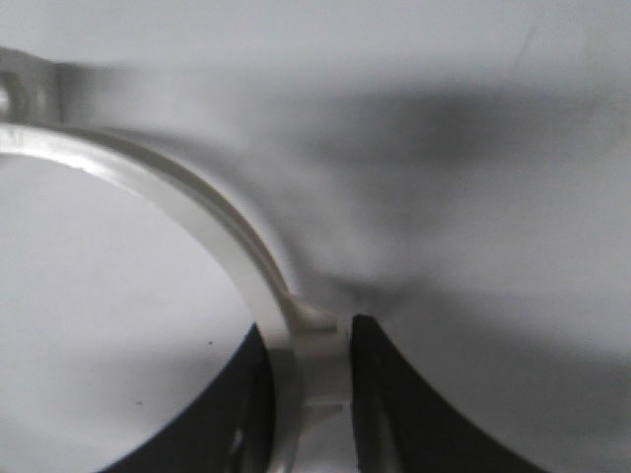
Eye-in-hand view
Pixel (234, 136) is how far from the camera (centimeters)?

12.7 centimeters

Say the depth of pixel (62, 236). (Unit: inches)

5.2 inches

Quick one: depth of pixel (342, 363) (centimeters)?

9.3 centimeters

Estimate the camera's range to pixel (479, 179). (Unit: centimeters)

12.9 centimeters

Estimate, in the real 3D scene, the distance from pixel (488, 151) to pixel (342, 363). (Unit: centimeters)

7.0 centimeters

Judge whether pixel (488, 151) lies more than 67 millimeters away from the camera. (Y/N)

Y

